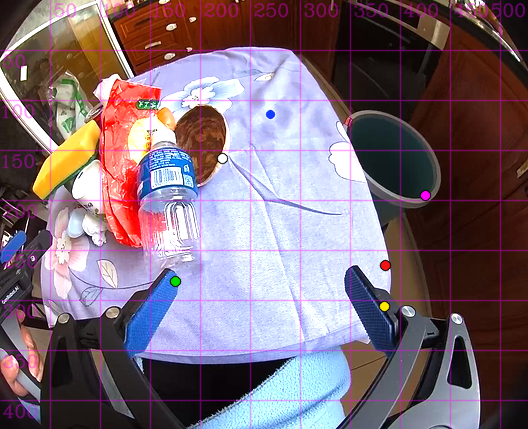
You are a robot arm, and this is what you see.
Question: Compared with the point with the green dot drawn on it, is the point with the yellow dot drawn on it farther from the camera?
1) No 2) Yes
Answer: 1) No

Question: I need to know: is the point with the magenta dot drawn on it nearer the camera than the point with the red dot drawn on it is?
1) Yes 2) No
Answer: 2) No

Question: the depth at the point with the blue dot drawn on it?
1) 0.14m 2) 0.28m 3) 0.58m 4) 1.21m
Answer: 2) 0.28m

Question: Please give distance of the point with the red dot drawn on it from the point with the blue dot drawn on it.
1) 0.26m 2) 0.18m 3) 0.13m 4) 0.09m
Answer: 1) 0.26m

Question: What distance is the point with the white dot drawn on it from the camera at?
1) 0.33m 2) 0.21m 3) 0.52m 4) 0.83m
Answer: 2) 0.21m

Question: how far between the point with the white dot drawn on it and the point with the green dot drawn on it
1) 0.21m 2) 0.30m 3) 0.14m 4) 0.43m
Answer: 3) 0.14m

